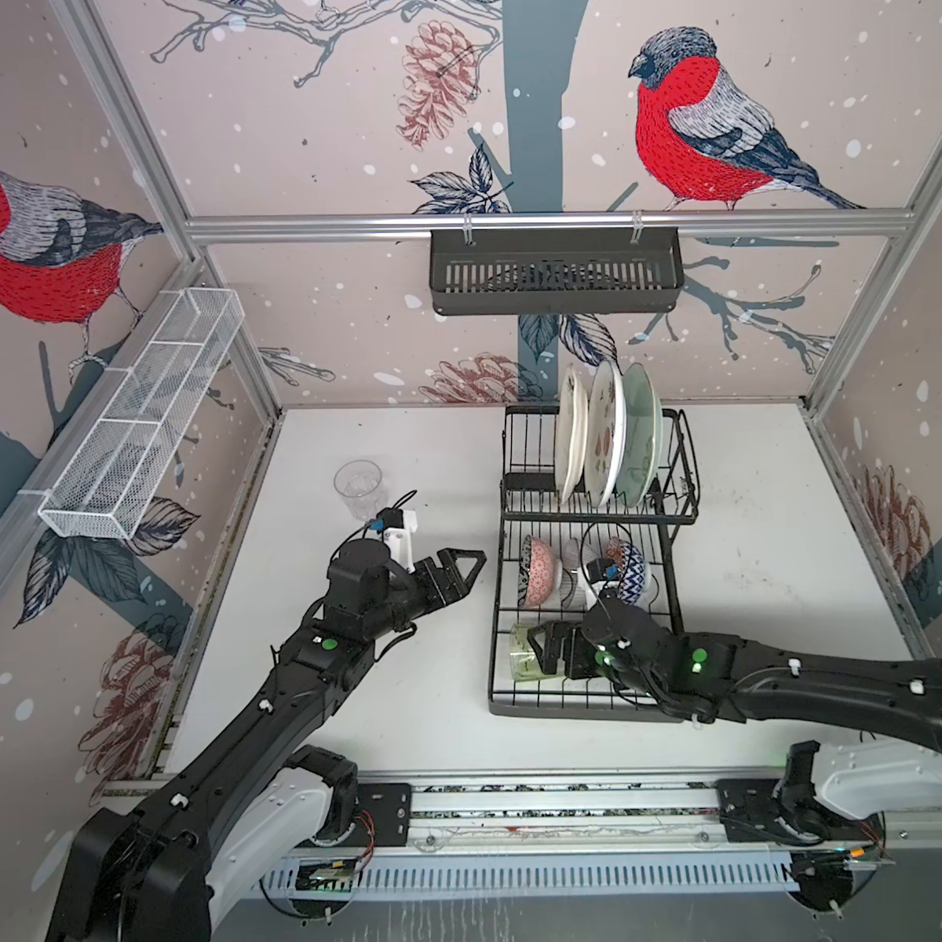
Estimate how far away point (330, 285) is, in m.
1.070
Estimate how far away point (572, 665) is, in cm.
69.5
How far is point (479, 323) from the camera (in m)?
1.126
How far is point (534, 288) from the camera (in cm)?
107.2
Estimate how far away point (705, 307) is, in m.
1.104
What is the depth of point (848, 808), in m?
0.608
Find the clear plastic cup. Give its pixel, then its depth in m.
(362, 483), 1.067 m
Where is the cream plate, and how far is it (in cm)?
(571, 436), 69.4 cm
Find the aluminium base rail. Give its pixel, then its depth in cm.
(495, 837), 73.4 cm
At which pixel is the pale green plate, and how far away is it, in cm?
(641, 459), 71.1 cm
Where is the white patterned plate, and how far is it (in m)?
(608, 464), 0.691 m
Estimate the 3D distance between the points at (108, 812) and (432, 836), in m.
0.429
